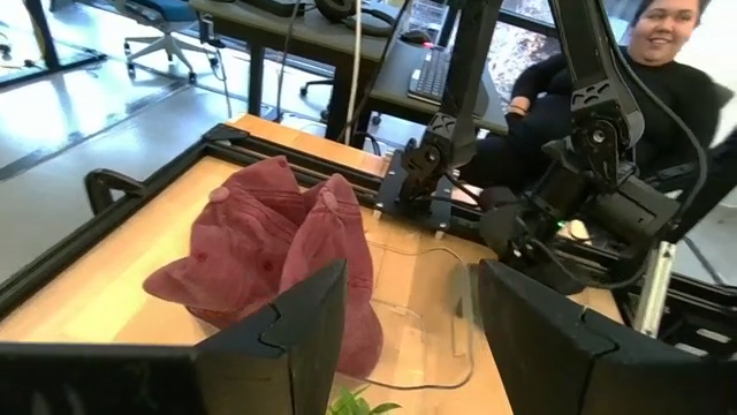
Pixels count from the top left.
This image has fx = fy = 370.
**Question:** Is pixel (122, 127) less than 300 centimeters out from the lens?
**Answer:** yes

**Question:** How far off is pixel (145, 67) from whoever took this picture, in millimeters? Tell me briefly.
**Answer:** The distance between the lens and pixel (145, 67) is 3036 millimeters.

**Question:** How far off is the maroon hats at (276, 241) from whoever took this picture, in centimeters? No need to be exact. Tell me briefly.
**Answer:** Measured from the camera, the maroon hats at (276, 241) is 31 centimeters away.

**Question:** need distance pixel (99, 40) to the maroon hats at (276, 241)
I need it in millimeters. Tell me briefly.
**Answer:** Taking depth into account, pixel (99, 40) and the maroon hats at (276, 241) are 3904 millimeters apart.

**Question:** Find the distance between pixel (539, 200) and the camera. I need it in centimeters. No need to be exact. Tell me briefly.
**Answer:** From the viewpoint of this photo, pixel (539, 200) is 46 centimeters away.

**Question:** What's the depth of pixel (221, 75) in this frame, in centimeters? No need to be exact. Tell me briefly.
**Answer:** Pixel (221, 75) appears at a camera distance of 322 centimeters.

